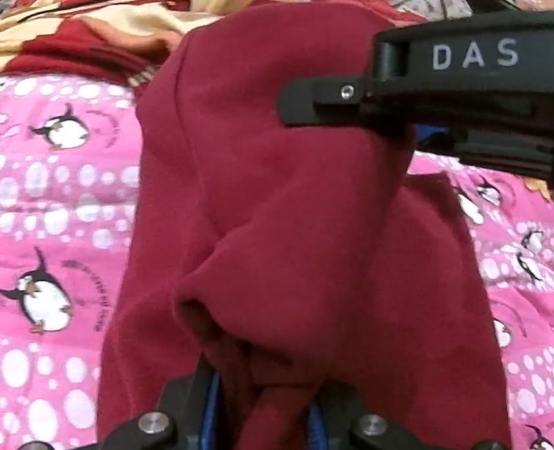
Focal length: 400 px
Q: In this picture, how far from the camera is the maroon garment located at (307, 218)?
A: From where the picture was taken, the maroon garment located at (307, 218) is about 3.6 in away.
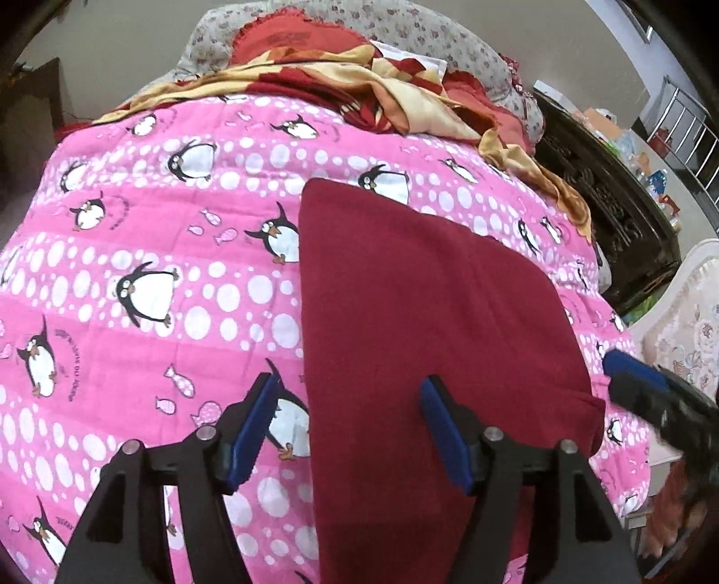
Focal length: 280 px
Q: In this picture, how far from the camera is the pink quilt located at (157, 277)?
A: From where the picture was taken, the pink quilt located at (157, 277) is about 6.6 in away.
